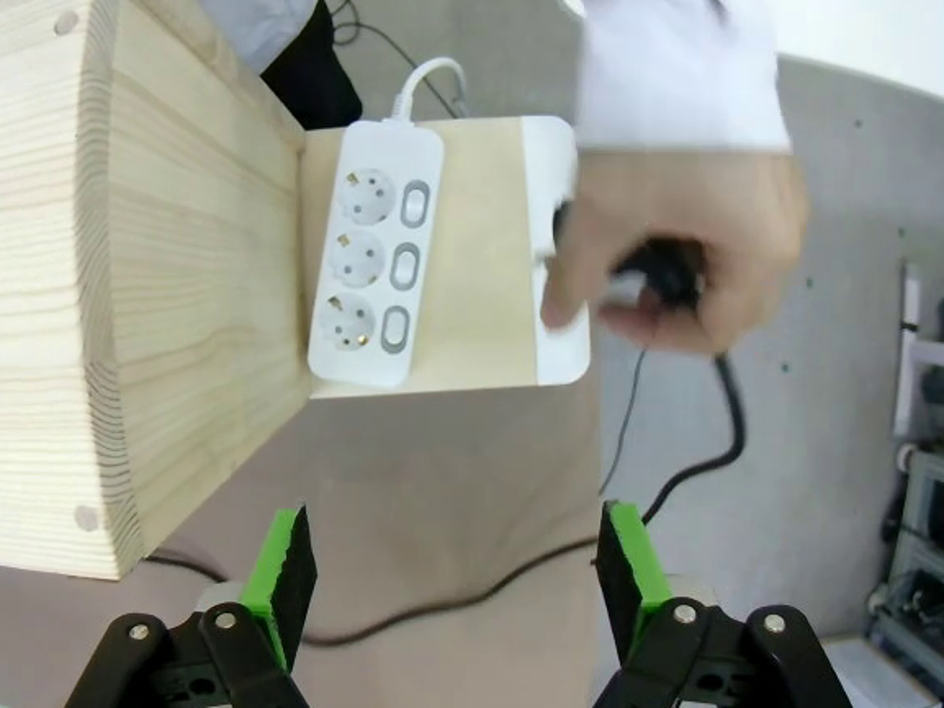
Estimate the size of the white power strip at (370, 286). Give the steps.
True span ≈ 17.7 cm
Endpoints: (355, 382), (397, 121)
Apparent span = √((397 - 355)² + (382 - 121)²) = 264 px
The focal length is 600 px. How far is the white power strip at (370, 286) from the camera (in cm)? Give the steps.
Depth = focal length · true span / apparent span = 600 · 17.7 / 264 = 40.2 cm
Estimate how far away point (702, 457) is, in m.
1.44
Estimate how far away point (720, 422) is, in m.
1.43
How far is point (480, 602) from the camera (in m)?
0.51
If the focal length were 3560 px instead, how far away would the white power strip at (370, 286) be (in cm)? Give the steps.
Depth = focal length · true span / apparent span = 3560 · 17.7 / 264 = 238.7 cm
